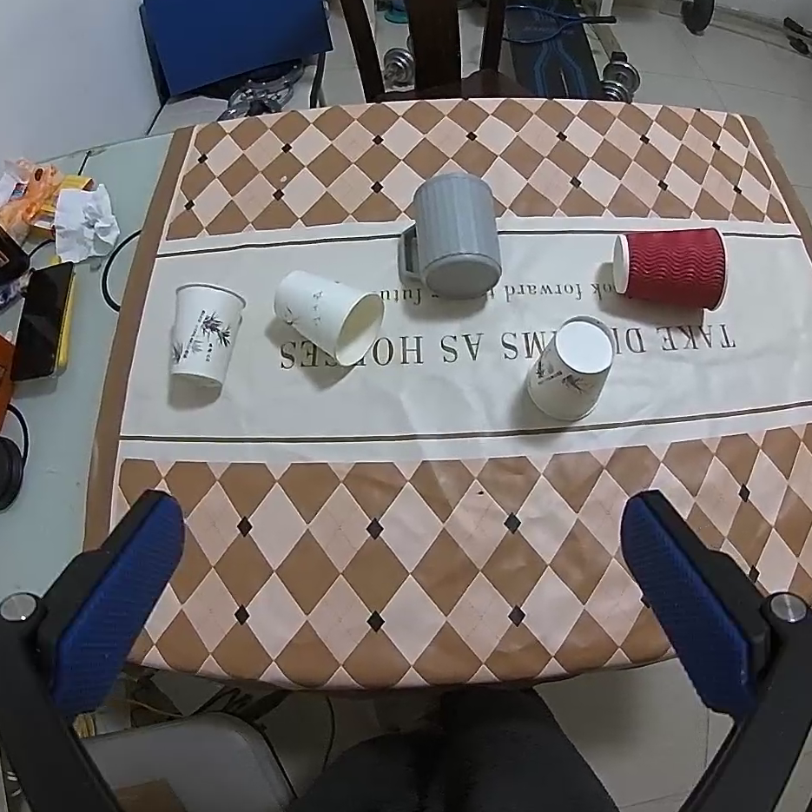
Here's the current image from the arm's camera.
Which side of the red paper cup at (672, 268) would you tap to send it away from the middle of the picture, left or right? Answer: Left
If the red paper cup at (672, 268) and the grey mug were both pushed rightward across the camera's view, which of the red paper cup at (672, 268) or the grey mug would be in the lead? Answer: The red paper cup
